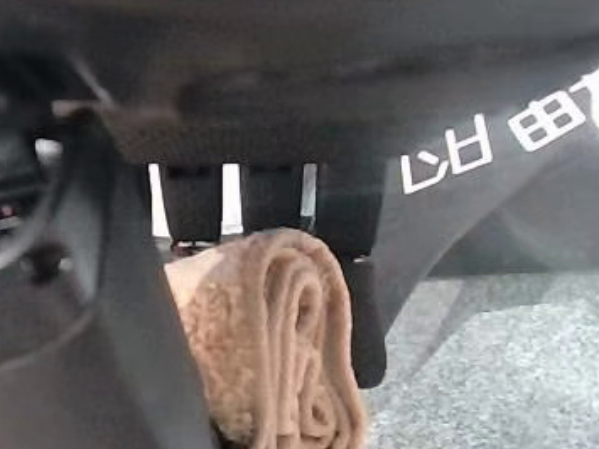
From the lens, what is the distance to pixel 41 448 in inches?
2.15

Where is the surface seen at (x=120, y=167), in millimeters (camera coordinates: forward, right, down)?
(60, -21, -7)

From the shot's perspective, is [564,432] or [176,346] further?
[564,432]

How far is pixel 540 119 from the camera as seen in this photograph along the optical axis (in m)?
0.153

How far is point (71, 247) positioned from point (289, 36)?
2.9 cm

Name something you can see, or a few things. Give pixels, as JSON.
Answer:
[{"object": "rolled cloth", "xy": [291, 358]}]

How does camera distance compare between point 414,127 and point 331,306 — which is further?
point 331,306

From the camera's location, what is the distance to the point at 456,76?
0.059 metres

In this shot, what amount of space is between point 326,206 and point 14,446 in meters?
0.081

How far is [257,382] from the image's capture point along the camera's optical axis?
0.082m

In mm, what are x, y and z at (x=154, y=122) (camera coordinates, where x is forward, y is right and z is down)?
(62, -17, -12)

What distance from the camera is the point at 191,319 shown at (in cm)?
8.4

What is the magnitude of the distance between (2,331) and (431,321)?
0.502m

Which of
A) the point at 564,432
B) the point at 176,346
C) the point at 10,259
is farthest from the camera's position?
the point at 564,432

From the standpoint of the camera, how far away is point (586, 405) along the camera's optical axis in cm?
41.5

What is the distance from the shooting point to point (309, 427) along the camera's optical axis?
0.296ft

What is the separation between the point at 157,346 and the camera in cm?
6.2

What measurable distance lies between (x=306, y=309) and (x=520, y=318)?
16.99 inches
